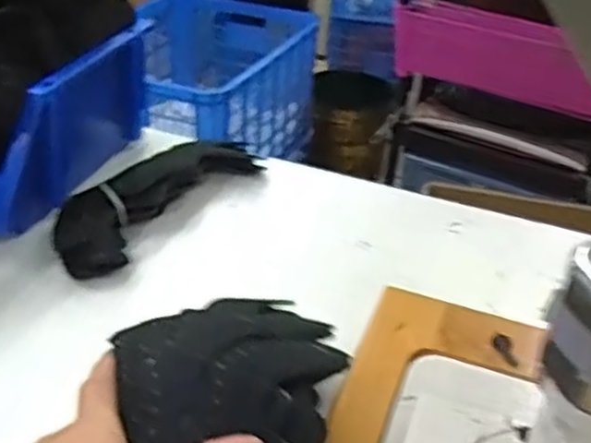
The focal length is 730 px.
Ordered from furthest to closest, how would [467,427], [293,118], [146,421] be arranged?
1. [293,118]
2. [467,427]
3. [146,421]

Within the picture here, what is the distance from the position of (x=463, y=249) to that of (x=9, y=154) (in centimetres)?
37.7

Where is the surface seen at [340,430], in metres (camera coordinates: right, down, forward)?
(0.026, 0.121, 0.420)

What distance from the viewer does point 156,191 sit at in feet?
2.032

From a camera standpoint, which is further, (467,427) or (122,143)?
(122,143)

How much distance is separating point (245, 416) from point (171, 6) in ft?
6.236

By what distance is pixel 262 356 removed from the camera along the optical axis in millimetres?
372

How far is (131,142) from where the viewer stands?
0.745 metres

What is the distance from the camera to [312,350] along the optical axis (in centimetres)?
39.1

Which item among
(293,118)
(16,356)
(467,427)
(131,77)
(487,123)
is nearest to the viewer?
(467,427)

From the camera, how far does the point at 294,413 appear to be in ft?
1.163

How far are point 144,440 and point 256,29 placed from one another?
1912 millimetres

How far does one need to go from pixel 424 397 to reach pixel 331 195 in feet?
0.991

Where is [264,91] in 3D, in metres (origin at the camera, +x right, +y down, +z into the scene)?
(-0.070, -0.293, 1.647)

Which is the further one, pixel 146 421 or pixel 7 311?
pixel 7 311

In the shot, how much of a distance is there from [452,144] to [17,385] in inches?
53.78

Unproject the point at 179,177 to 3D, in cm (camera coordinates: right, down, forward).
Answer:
(-10.3, -3.9, 64.7)

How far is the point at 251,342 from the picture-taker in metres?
0.381

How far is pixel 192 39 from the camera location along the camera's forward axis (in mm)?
2105

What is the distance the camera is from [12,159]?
0.553 meters

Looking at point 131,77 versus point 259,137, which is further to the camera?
point 259,137

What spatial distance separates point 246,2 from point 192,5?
0.158 metres

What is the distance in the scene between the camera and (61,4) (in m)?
0.610
